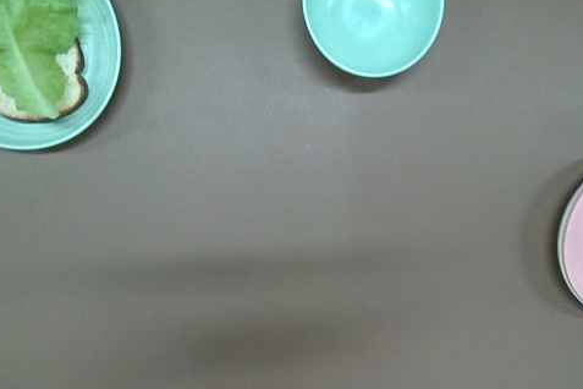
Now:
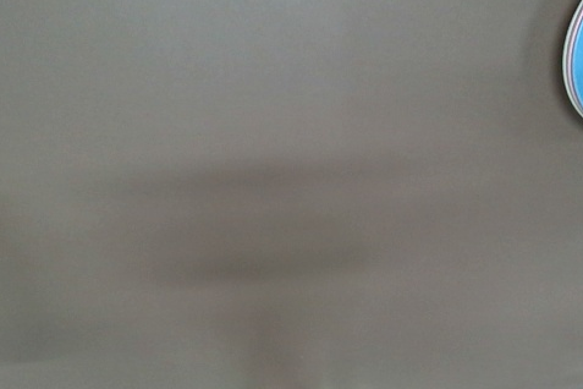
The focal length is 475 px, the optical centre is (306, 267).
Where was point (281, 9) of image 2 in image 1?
[291, 207]
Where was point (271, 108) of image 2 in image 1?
[278, 296]
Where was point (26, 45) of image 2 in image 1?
[40, 237]
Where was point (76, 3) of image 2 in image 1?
[94, 201]
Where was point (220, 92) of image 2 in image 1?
[228, 281]
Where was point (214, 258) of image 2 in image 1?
out of view
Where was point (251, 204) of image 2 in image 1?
out of view
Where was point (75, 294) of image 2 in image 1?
out of view
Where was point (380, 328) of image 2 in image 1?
out of view
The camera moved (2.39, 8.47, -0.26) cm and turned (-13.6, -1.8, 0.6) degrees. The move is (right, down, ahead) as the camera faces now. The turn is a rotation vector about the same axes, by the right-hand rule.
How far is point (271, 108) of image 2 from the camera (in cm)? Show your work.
Same point in image 1: (278, 296)
Lens distortion: small
Without the rotation = (278, 296) rotated by (13.6, 1.8, -0.6) degrees = (292, 183)
Disparity in y = 183 - 108 = 75 px
Pixels from centre = 183 - 267 = -84 px
Depth = (focal length · move down - pixels from centre · move ahead) / disparity = (475 · 8.47 - (-84) · (-0.26)) / 75 = (4023.25 - 21.84) / 75 = 4001.41 / 75 = 53.4 cm
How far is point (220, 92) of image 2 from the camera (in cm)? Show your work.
Same point in image 1: (228, 281)
Lens distortion: small
Without the rotation = (228, 281) rotated by (13.6, 1.8, -0.6) degrees = (241, 168)
Disparity in y = 168 - 92 = 76 px
Pixels from centre = 168 - 267 = -99 px
Depth = (focal length · move down - pixels from centre · move ahead) / disparity = (475 · 8.47 - (-99) · (-0.26)) / 76 = (4023.25 - 25.74) / 76 = 3997.51 / 76 = 52.6 cm
